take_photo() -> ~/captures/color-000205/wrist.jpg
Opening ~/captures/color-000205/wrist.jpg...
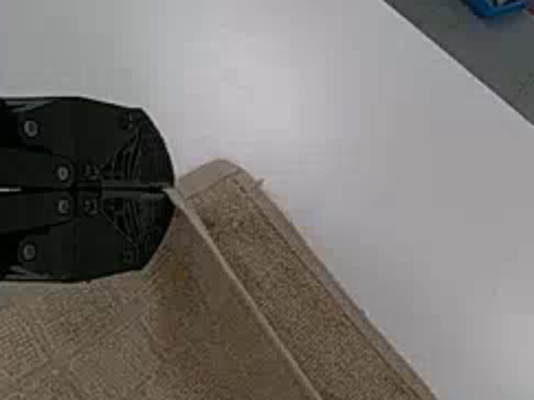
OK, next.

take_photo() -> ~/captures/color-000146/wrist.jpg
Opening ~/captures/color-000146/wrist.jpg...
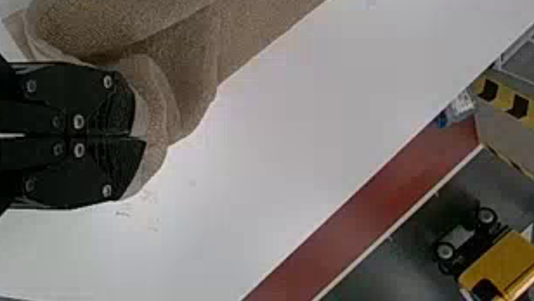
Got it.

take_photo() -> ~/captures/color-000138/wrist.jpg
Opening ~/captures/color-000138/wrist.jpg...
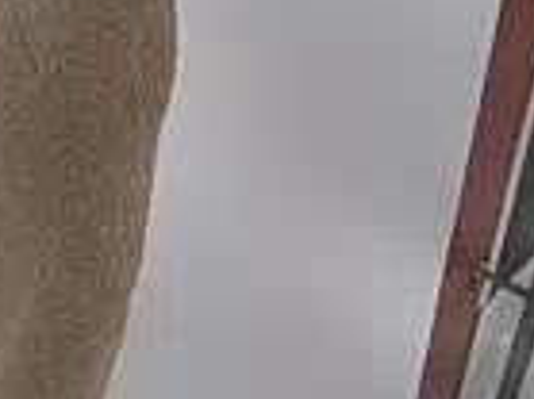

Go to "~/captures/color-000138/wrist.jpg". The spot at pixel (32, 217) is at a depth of 11.0 inches.
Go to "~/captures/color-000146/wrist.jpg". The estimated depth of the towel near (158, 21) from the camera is 10.6 inches.
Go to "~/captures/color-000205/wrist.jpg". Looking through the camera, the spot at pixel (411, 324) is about 10.0 inches away.
